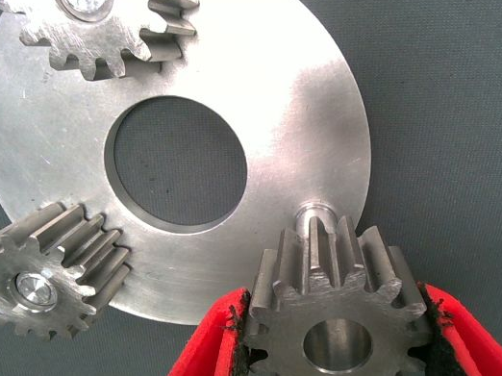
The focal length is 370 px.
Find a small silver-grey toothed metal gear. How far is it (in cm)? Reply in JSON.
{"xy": [58, 269], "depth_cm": 11.8}
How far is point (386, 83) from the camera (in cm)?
12.6
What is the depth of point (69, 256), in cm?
12.2
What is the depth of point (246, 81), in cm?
12.0
